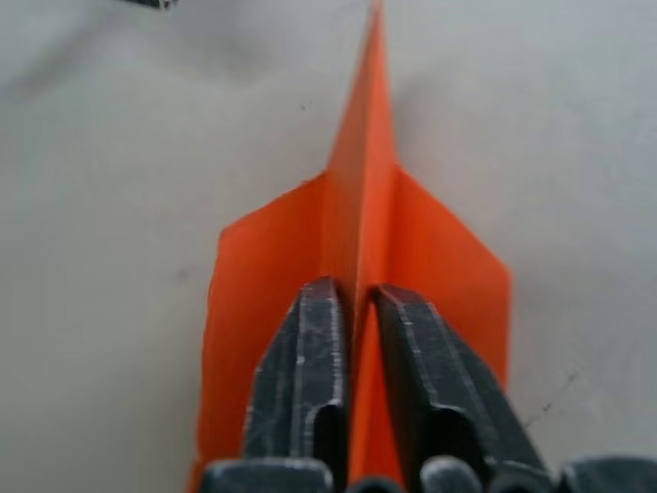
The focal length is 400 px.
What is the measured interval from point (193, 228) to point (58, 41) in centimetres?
11.0

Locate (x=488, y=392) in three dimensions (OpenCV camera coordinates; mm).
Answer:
(25, 23, 63)

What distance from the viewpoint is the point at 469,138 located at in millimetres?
144

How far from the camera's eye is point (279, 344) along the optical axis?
70 millimetres

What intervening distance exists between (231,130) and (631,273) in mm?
144

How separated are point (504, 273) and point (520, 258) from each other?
0.038ft

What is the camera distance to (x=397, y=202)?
0.419ft

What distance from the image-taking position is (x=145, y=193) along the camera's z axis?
144mm

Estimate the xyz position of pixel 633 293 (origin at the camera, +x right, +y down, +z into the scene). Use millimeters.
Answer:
(95, 16, 124)

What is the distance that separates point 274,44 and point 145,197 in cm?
7.9

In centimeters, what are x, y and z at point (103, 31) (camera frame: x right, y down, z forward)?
(-9.6, -9.0, 16.9)

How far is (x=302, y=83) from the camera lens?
0.505 feet

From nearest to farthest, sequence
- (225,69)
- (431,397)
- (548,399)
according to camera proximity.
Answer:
(431,397) < (548,399) < (225,69)

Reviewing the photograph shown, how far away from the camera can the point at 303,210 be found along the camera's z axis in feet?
0.424

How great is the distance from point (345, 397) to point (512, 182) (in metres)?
0.108

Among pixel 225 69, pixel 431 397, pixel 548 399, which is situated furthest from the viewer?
pixel 225 69

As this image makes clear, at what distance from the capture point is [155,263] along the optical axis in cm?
13.5

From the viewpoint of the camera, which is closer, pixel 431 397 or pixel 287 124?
pixel 431 397

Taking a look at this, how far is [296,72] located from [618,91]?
0.121 metres

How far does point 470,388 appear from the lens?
0.063m

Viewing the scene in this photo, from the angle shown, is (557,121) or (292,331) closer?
(292,331)

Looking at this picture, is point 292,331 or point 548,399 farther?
point 548,399

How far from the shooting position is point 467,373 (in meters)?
0.065
